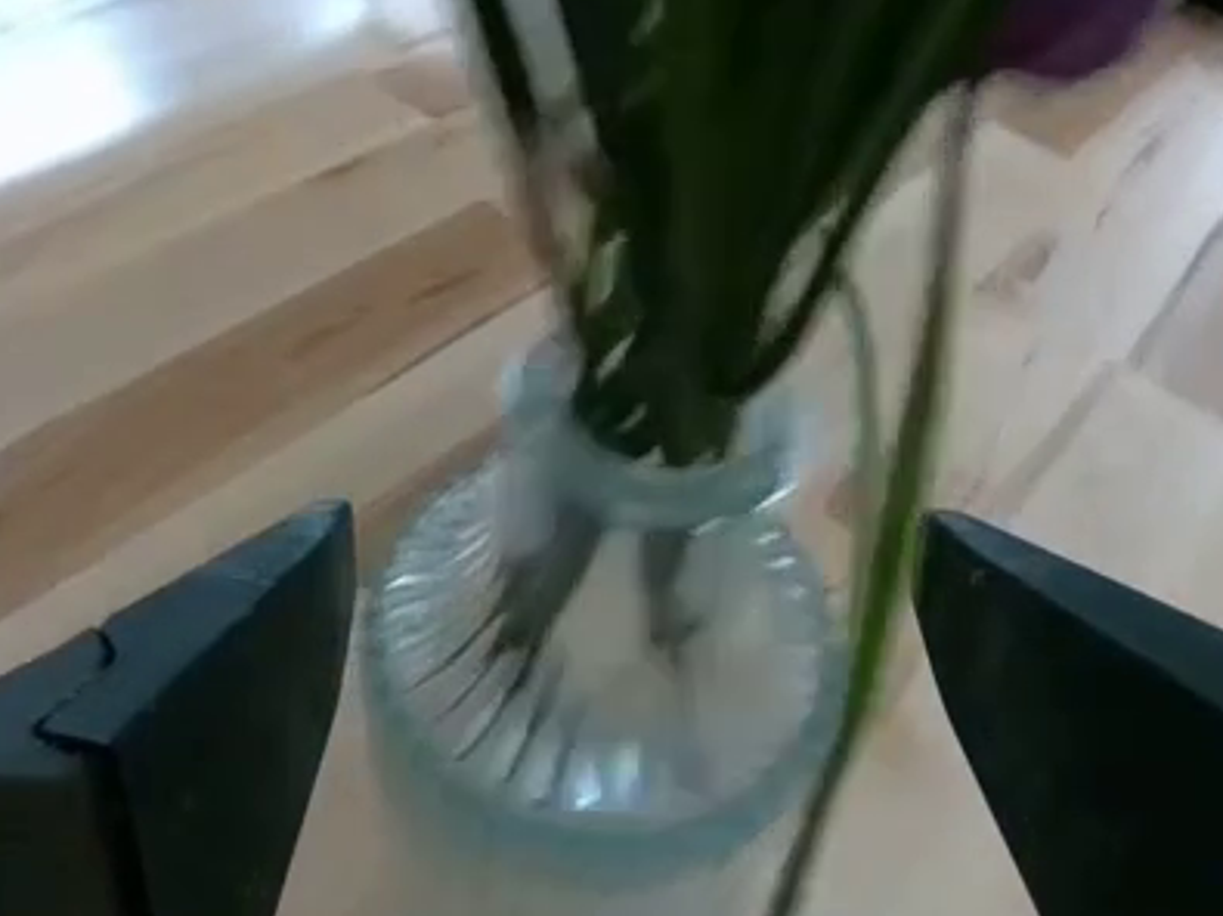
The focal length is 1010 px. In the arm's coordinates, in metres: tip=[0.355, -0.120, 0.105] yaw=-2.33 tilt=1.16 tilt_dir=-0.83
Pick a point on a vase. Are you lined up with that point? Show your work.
Vase: pixel (617, 784)
Where the gripper would land if it went straight down: (650, 560)
Gap right in the image ≈ 0.000 m
Gap up in the image ≈ -0.016 m
Image right, in the arm's axes = (cos(yaw), sin(yaw)) = (cos(-2.33), sin(-2.33)) = (-0.688, -0.725)
Image up, in the arm's axes = (-sin(yaw), cos(yaw)) = (0.725, -0.688)
Move = gap right × image right + gap up × image up = 0.000 × (-0.688, -0.725) + (-0.016) × (0.725, -0.688) = (-0.012, 0.011) m
New position = tip + move = (0.355, -0.120) + (-0.012, 0.011) = (0.343, -0.109) m
Length of the move = √((-0.012)² + 0.011²) = 0.016 m
Lined up (within 0.02 m)? 0.016 < 0.02, so yes
